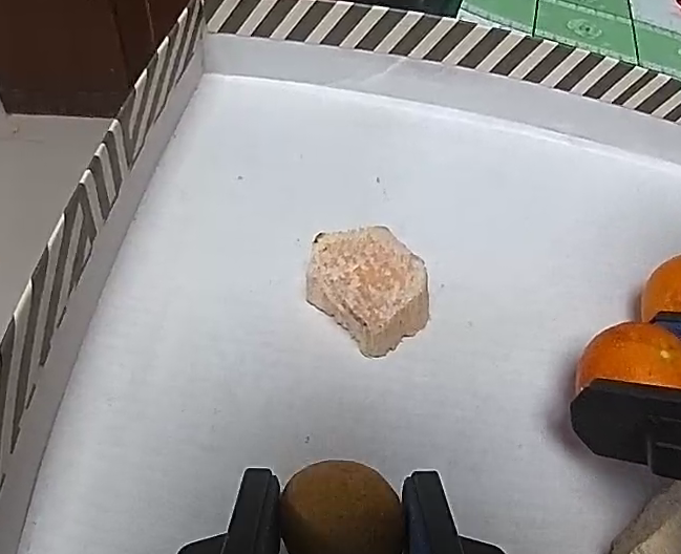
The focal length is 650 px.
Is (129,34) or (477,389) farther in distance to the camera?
(129,34)

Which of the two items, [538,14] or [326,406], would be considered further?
[538,14]

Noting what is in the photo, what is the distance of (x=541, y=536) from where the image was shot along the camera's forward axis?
138mm

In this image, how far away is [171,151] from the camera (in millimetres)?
206

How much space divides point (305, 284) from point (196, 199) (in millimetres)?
51

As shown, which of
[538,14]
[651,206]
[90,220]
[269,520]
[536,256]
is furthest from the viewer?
[538,14]

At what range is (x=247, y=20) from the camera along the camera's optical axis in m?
0.22

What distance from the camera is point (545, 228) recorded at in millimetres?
203

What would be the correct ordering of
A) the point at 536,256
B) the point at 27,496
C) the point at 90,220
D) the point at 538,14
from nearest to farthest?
the point at 27,496
the point at 90,220
the point at 536,256
the point at 538,14

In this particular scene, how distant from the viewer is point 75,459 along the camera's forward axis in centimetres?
13.8

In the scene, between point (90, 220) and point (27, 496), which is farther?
point (90, 220)

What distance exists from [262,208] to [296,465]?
83 millimetres

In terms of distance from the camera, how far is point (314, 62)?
0.23 metres

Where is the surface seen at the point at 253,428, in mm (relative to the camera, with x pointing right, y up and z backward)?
(-21, -36, -150)

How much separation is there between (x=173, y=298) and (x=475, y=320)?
8.3 cm

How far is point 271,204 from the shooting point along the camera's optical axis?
0.646 ft

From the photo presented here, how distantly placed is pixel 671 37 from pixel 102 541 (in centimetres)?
37.7

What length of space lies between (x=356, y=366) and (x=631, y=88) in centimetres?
15.2

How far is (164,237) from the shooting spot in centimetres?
18.3

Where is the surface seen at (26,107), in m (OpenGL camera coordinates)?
(-0.813, 0.458, -1.512)

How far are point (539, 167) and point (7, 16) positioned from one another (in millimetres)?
1495

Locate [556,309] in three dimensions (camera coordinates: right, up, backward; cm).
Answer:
(6.3, -0.9, -18.2)

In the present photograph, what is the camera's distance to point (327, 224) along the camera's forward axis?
0.19 meters
